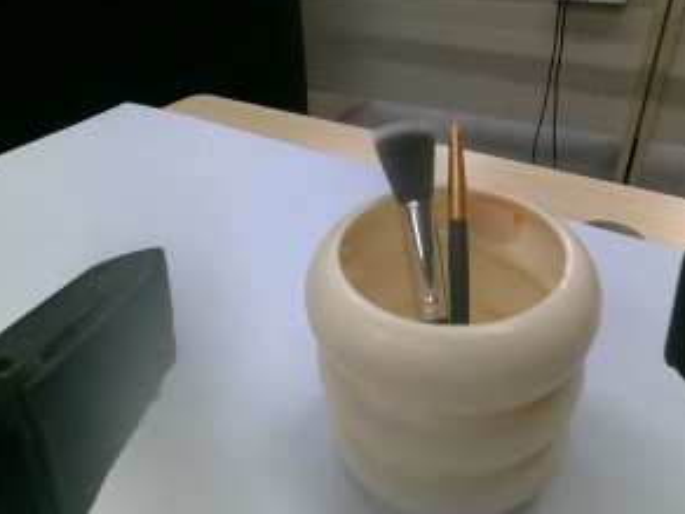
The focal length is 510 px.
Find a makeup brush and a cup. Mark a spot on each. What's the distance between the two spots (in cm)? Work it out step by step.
Makeup brush: at (402, 139), depth ≈ 19.0 cm
Cup: at (451, 395), depth ≈ 14.6 cm
Gap in the image plane ≈ 8.2 cm
Depth gap = 19.0 - 14.6 = 4.4 cm
Straight-line distance = sqrt(gap in the image plane^2 + depth gap^2) = sqrt(8.2^2 + 4.4^2) = 9.3 cm
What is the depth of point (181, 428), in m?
0.237
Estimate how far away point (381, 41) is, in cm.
159.1
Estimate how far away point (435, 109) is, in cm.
162.1
